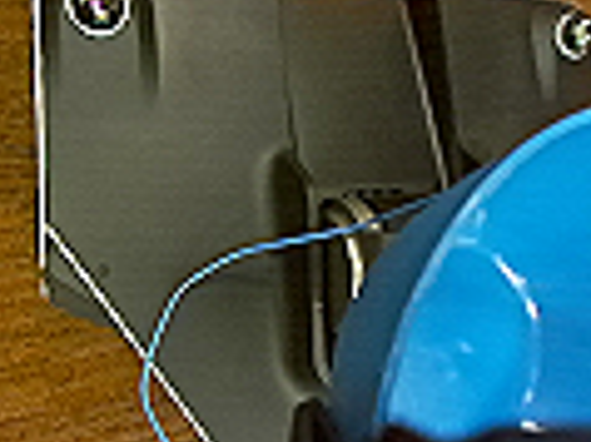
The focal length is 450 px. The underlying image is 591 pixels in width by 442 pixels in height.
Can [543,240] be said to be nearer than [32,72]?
Yes

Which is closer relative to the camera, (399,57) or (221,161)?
(221,161)

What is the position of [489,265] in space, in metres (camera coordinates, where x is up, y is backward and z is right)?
(-0.018, -0.186, 0.075)

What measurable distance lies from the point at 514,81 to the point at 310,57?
0.24 metres

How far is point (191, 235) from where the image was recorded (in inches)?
15.12

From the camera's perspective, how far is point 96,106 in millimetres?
381

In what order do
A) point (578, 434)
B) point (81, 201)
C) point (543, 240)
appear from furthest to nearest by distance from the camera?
point (81, 201) > point (543, 240) > point (578, 434)

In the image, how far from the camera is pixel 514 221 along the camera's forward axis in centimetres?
17.6

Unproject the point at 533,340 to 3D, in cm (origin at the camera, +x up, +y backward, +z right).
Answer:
(-4.9, -19.4, 9.6)

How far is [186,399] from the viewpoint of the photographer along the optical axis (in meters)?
0.36

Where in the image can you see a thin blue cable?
(255, 250)

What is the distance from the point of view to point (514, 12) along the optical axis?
1.855 feet

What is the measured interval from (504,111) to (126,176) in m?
0.43

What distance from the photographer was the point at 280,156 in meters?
0.42

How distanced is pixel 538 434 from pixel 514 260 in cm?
10.9

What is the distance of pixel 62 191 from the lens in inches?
14.14

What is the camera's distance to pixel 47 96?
0.37m

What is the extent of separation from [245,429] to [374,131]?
332 mm

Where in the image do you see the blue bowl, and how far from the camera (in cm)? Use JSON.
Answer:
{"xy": [504, 300], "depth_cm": 19.0}
